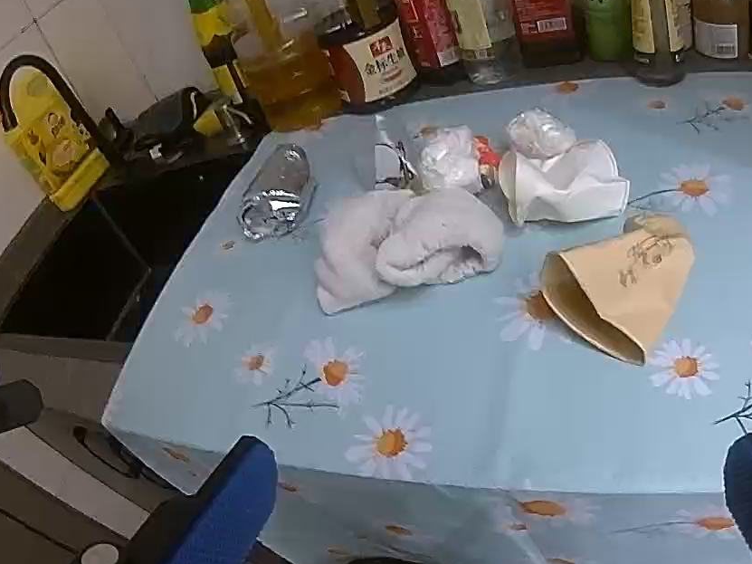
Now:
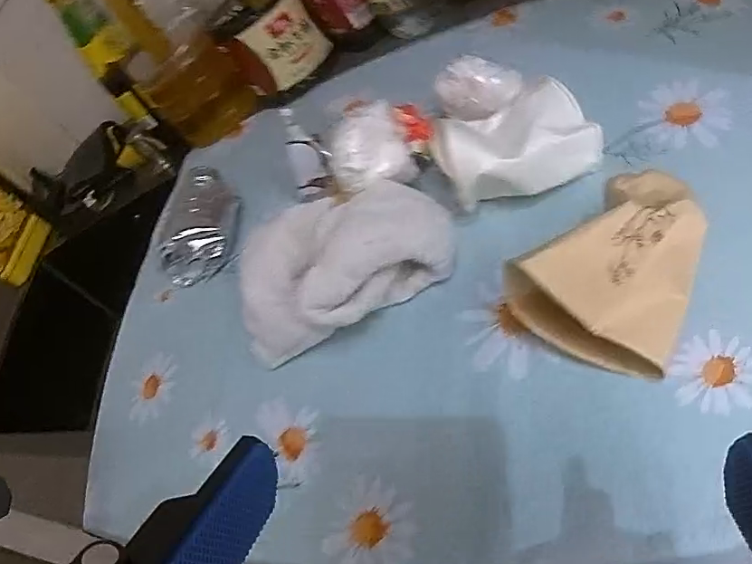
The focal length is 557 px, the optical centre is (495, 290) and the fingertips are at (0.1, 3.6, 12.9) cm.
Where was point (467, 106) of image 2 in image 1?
[529, 148]
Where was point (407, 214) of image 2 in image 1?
[475, 212]
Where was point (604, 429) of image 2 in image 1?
[593, 395]
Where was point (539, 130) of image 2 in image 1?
[584, 175]
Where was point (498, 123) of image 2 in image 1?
[552, 165]
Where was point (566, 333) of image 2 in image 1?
[580, 318]
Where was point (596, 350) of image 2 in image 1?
[599, 335]
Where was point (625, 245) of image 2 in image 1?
[634, 258]
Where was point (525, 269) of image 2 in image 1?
[564, 258]
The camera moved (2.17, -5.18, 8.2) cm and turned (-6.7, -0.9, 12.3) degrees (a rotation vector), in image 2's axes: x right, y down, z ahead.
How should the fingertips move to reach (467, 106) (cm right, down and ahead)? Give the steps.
Same point in image 1: (529, 148)
Lens distortion: too large to triangulate
Estimated depth ≈ 34.5 cm
Right of the camera ≈ -1.8 cm
Down from the camera ≈ -11.8 cm
From the fingertips = (right, down, depth) − fingertips = (-1.8, -11.8, 34.5) − (0.1, 3.6, 12.9) = (-1.9, -15.4, 21.6) cm
If I closed now, would that point be between the fingertips? no
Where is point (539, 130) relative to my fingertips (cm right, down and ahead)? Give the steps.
Same point in image 1: (584, 175)
Lens distortion: small
Corrected for the turn = (584, 175) rotated by (6.7, 0.9, -12.3) degrees = (561, 87)
Parallax in y = 87 − 130 = -43 px
Pixels from centre = 87 − 290 = -203 px
Depth = (focal length × move down − pixels from centre × move ahead) ÷ parallax = (557 × (-5.18) − (-203) × 8.2) ÷ (-43) = (-2885.26 − (-1664.6)) ÷ (-43) = -1220.66 ÷ (-43) = 28.4 cm
Right of the camera ≈ 2.3 cm
Down from the camera ≈ -8.3 cm
From the fingertips = (right, down, depth) − fingertips = (2.3, -8.3, 28.4) − (0.1, 3.6, 12.9) = (2.2, -11.9, 15.5) cm
If I closed now, would that point be between the fingertips? no
